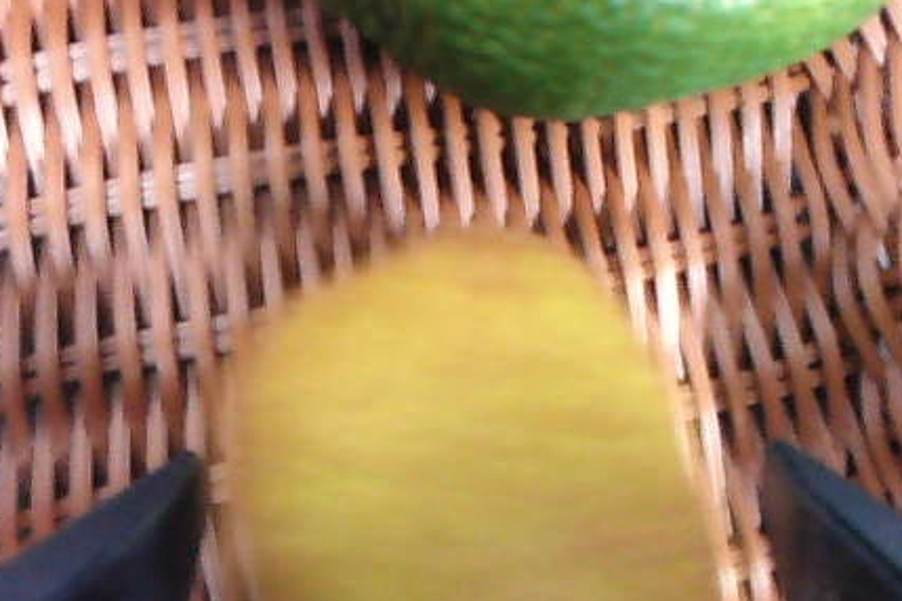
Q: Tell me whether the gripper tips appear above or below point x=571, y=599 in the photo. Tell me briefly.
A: In the photo, the gripper tips are above point x=571, y=599.
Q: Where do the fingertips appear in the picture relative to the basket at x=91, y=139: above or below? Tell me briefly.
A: In the picture, the fingertips are below the basket at x=91, y=139.
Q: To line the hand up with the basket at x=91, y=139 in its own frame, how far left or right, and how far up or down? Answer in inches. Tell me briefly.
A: You'd move 2.4 inches left and 1.4 inches up.
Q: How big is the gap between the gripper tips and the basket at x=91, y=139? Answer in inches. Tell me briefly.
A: The basket lies roughly 3.1 inches from the fingertips.
